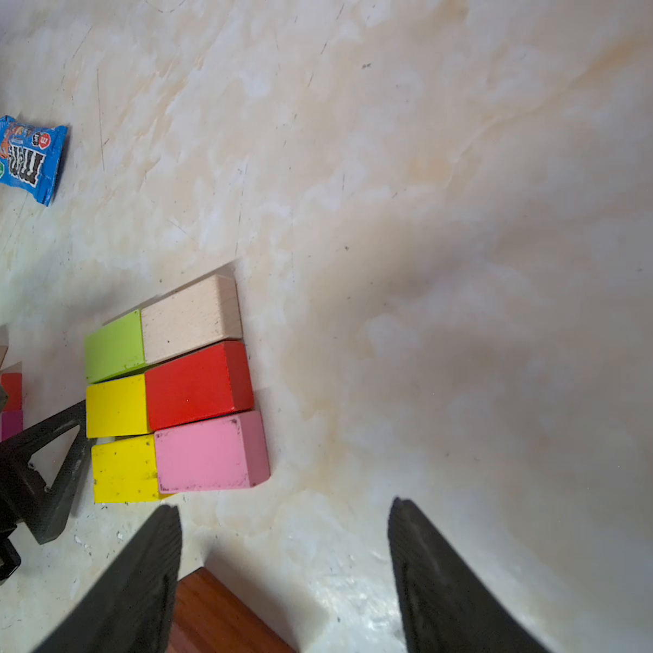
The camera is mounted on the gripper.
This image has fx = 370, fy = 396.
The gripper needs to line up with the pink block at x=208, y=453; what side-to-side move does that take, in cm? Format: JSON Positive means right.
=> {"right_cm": -3.5}
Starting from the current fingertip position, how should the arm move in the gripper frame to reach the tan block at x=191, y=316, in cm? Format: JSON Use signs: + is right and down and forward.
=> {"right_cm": -4.8, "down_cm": -0.3, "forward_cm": 10.5}
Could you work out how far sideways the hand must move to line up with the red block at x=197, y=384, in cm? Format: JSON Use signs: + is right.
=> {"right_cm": -4.3}
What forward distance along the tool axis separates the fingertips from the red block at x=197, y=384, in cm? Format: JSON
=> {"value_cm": 8.3}
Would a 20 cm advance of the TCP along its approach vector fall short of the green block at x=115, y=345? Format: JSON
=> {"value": false}
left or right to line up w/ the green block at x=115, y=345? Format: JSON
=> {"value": "left"}
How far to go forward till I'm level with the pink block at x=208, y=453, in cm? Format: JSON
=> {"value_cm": 6.2}
